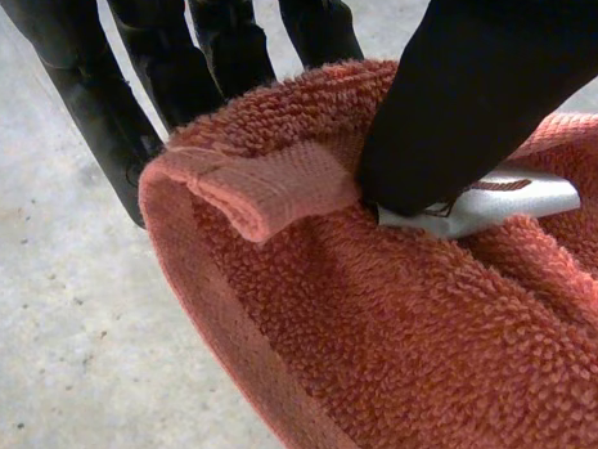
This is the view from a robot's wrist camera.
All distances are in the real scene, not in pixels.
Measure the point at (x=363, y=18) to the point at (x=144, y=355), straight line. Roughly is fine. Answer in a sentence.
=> I get 88 centimetres.
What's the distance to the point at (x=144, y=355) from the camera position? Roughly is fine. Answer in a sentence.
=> It's 69 centimetres away.
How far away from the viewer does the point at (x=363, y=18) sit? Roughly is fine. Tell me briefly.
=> About 116 centimetres from the camera.
